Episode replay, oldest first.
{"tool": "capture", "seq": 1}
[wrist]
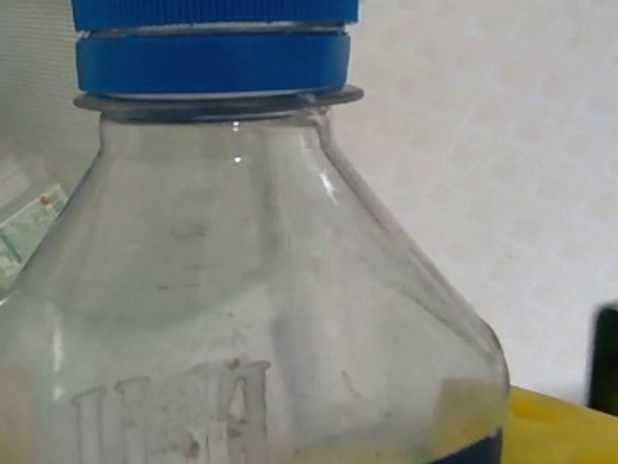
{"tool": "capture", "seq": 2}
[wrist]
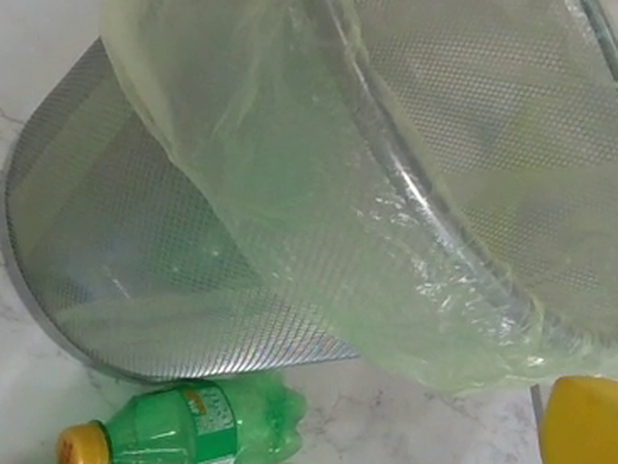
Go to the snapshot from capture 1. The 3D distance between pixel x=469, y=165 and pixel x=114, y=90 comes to 0.725 m.
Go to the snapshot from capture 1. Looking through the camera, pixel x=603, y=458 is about 0.075 m away.
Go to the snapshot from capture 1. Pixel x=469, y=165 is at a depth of 0.755 m.
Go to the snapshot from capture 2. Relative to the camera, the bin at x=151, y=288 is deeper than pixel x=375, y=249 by 0.101 m.
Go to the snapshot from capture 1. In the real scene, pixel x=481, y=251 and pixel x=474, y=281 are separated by 0.034 m, point to point.
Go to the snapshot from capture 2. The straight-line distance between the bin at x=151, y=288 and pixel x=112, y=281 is 0.028 m.
